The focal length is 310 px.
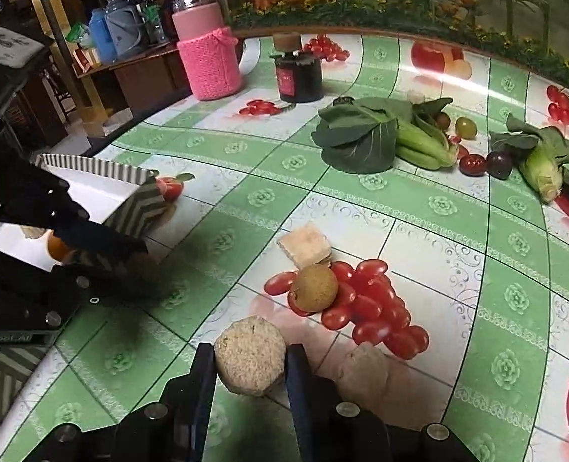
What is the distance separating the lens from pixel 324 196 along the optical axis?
0.743ft

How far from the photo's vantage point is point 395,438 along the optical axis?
63mm

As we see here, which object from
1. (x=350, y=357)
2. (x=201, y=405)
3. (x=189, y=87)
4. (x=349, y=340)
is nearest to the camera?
(x=201, y=405)

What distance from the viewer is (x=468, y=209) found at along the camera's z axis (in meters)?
0.206

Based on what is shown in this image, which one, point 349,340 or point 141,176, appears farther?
point 141,176

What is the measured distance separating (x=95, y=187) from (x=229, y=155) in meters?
0.138

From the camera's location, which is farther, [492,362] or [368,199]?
[368,199]

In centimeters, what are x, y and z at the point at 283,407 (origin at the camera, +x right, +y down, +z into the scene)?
(0.1, 8.0, 12.4)

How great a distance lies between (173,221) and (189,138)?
146 mm

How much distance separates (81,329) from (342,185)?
21.5cm

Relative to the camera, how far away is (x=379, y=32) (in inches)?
34.79

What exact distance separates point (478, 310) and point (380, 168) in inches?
5.36

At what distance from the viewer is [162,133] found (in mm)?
355

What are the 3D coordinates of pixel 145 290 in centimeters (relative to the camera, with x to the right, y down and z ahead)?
(-7.7, 3.2, 15.5)

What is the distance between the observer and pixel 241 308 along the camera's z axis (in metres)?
0.165

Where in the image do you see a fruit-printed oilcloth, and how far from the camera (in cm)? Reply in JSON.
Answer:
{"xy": [430, 209], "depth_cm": 20.7}

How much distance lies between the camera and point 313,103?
360 millimetres

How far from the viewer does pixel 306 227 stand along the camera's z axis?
0.168 metres
